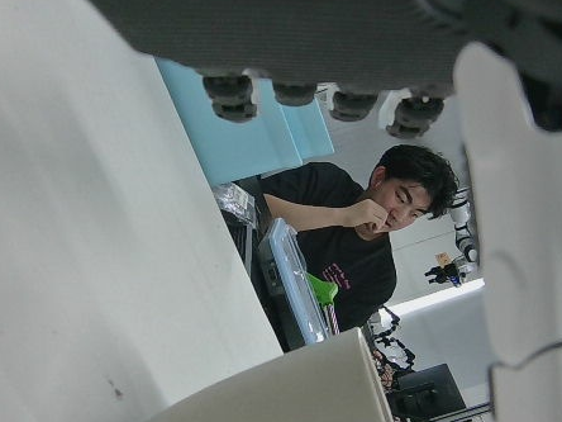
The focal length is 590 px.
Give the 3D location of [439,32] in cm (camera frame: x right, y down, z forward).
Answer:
(2.2, -2.5, 8.3)

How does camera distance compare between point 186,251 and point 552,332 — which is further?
point 186,251

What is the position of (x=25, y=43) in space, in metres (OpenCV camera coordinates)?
(-0.116, -0.076, 0.272)

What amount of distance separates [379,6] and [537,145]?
28 millimetres

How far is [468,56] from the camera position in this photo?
75 millimetres

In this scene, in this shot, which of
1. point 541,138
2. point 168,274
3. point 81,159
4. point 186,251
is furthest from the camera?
point 186,251

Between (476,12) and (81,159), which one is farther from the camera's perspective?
(81,159)

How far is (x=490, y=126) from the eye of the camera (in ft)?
0.247

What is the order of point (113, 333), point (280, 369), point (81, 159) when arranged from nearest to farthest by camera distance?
point (280, 369), point (113, 333), point (81, 159)

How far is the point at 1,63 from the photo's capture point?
0.243m

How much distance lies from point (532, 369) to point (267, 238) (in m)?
0.662

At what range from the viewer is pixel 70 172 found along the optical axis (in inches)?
10.65

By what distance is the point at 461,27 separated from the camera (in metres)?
0.081

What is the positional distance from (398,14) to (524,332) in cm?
4.7

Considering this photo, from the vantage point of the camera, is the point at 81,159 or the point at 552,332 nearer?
the point at 552,332

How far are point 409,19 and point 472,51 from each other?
11mm

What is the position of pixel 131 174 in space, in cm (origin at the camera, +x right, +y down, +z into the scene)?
(-8.8, -2.1, 34.6)

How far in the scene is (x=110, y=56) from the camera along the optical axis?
385mm

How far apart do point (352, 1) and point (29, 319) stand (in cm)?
16.9

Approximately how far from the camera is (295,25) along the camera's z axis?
8.4cm

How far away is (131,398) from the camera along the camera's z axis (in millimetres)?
251

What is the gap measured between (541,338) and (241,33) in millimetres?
61

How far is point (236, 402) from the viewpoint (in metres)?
0.215
